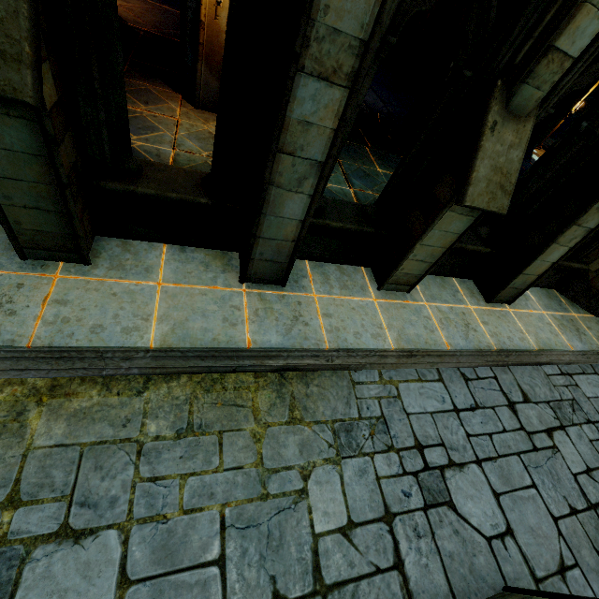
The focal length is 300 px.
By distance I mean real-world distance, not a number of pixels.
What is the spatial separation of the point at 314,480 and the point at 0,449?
3.04 m

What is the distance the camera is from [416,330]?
501 centimetres

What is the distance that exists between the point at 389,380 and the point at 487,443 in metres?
1.68

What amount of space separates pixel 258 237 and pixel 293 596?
375 centimetres

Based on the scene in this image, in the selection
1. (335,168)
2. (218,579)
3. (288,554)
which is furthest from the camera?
(335,168)

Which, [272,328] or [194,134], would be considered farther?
[194,134]

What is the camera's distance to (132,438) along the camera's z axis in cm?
310

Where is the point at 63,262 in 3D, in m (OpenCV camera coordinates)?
(-2.92, -0.46, 3.70)

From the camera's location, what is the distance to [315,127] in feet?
10.0

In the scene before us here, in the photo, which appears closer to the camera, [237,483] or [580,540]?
[237,483]

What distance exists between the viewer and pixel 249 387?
3.81 m

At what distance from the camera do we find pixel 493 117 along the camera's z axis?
348 centimetres

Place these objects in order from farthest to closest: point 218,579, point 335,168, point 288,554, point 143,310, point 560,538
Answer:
point 335,168
point 560,538
point 143,310
point 288,554
point 218,579

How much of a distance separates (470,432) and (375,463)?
1759 millimetres

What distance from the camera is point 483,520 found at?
375 centimetres

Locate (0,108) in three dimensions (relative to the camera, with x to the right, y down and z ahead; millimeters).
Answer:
(-2379, -1523, 2383)

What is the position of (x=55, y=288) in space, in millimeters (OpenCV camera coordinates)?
(-2829, -125, 3475)

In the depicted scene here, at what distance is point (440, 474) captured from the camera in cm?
393

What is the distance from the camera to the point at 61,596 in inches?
91.7

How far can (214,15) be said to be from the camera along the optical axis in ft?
16.3

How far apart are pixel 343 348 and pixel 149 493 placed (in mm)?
2771

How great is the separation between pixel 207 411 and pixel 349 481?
186 centimetres
